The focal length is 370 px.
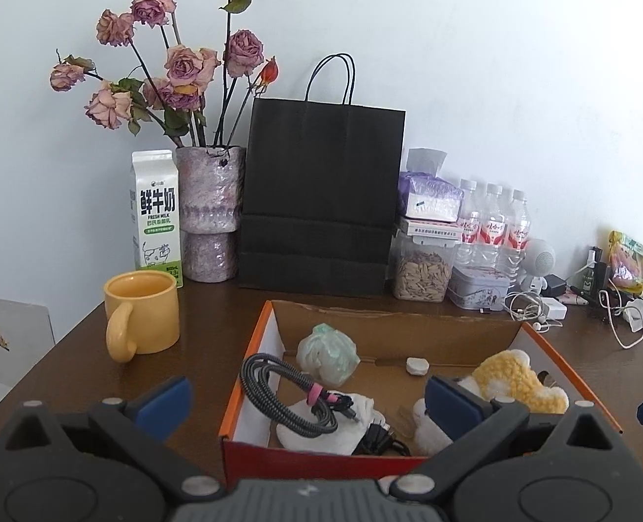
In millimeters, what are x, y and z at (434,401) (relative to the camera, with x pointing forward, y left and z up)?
(124, -42, -51)

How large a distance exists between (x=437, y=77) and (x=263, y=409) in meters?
0.673

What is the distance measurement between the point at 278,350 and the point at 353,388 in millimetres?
95

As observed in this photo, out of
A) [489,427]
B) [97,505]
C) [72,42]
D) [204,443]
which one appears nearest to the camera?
[97,505]

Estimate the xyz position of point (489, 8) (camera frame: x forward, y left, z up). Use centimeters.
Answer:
(58.8, -36.0, 54.9)

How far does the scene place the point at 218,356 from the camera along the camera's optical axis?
42.0 cm

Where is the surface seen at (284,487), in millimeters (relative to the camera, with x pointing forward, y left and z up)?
(56, 6, -40)

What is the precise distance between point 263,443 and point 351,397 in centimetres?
10.2

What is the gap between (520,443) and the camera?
3.11 inches

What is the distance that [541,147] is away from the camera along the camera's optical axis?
0.677 metres

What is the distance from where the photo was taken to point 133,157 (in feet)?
1.713

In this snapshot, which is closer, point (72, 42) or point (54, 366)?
point (54, 366)

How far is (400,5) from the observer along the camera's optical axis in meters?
0.594

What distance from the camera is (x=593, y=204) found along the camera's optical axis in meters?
0.713

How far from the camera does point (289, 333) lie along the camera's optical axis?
0.428 meters

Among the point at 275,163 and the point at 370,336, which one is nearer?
the point at 370,336

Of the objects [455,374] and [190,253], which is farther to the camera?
[190,253]

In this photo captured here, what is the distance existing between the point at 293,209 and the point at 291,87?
0.814ft

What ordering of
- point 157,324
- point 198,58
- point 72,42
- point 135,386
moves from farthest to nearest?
point 72,42, point 198,58, point 157,324, point 135,386

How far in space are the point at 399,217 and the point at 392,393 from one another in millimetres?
321

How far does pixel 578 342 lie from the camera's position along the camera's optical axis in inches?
20.86

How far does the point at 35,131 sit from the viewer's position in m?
0.633

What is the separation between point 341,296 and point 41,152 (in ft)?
2.496
